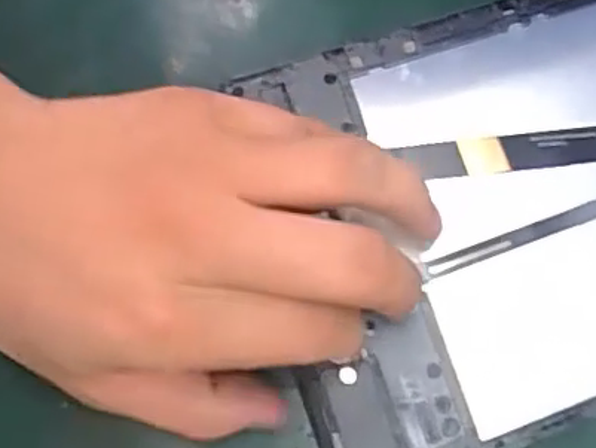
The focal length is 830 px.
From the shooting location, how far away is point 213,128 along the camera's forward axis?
0.801 ft

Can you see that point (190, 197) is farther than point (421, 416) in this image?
No

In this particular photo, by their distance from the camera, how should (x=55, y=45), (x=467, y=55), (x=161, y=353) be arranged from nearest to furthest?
(x=161, y=353), (x=467, y=55), (x=55, y=45)

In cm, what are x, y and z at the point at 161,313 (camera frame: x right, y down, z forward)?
(-3.4, 2.2, 22.1)

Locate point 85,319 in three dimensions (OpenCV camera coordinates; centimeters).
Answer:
(-5.3, 2.3, 22.6)

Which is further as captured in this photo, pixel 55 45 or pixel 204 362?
pixel 55 45

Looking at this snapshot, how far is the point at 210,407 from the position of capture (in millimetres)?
272

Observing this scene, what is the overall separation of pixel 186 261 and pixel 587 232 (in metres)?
0.146

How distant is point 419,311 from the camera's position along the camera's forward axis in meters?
0.281

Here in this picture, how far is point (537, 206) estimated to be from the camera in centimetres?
28.9

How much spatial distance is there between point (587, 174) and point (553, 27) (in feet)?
0.193

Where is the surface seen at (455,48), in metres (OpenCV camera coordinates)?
(0.060, -0.066, 0.301)

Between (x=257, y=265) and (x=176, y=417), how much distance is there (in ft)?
0.234

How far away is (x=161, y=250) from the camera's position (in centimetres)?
22.5

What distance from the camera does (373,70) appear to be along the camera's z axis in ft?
0.980

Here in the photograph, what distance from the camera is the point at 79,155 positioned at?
24.2 cm

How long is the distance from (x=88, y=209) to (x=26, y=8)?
0.151 metres

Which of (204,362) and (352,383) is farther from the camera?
(352,383)

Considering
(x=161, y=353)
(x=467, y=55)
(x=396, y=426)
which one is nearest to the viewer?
(x=161, y=353)

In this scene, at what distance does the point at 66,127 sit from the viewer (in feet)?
0.822

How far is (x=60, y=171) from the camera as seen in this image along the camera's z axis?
0.240 meters

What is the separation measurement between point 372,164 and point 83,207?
0.259 ft

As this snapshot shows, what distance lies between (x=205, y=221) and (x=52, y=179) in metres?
0.047
